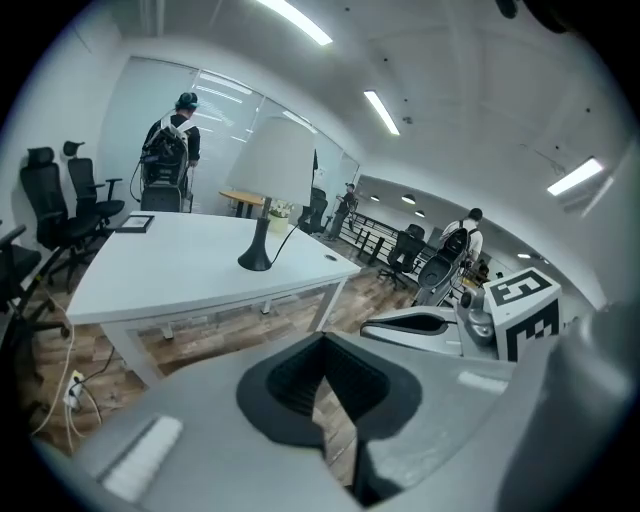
Prompt: Which is farther from the spot the photo was taken from, point (346, 142) or point (312, 329)?
Response: point (346, 142)

Prompt: Can you tell how far point (223, 361) is from the camera? I need it in centimeters. No need to be exact.
Response: 6

Prompt: Is point (237, 234) or point (241, 316) the nearer one?
Response: point (237, 234)

Prompt: I need to know which is nearer the camera, point (374, 148) or point (312, 124).
Response: point (312, 124)

